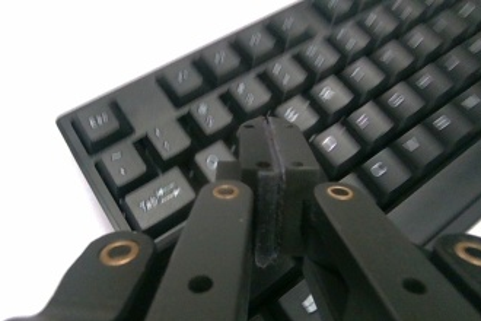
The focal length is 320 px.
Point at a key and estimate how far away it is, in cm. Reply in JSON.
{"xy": [156, 206], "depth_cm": 10.9}
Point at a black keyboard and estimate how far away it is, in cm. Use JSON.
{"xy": [407, 80], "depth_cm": 13.8}
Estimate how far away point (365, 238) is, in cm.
6.3
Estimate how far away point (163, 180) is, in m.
0.11
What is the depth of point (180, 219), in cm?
11.2
